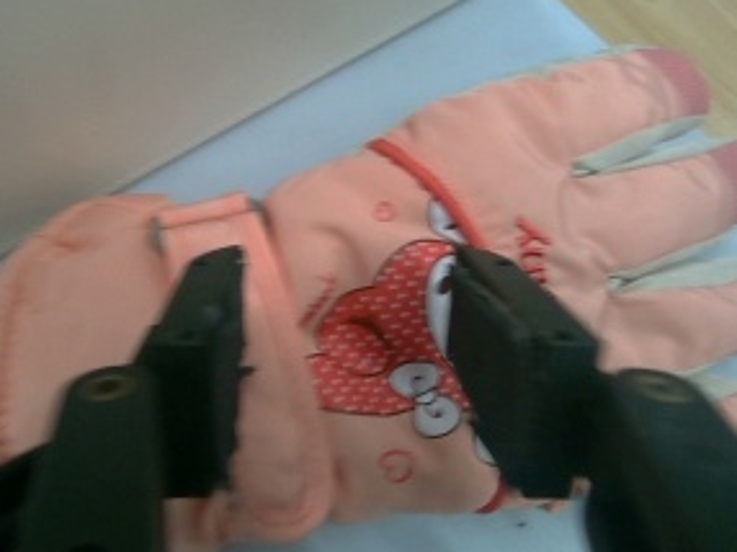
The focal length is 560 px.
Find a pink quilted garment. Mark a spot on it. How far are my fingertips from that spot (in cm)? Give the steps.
Where the fingertips would meet: at (344, 292), depth ~ 11.2 cm
Pink quilted garment: at (552, 168), depth ~ 12.4 cm
Ahead = object depth - fingertip depth = 12.4 - 11.2 = 1.2 cm
Right of the fingertips ~ 4.7 cm
Down from the fingertips ~ -2.7 cm
Distance = sqrt(ahead**2 + right**2 + down**2) = sqrt(1.2**2 + 4.7**2 + (-2.7)**2) = 5.6 cm
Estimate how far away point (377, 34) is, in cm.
18.8
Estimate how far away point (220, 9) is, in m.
0.137
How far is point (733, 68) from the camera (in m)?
0.220
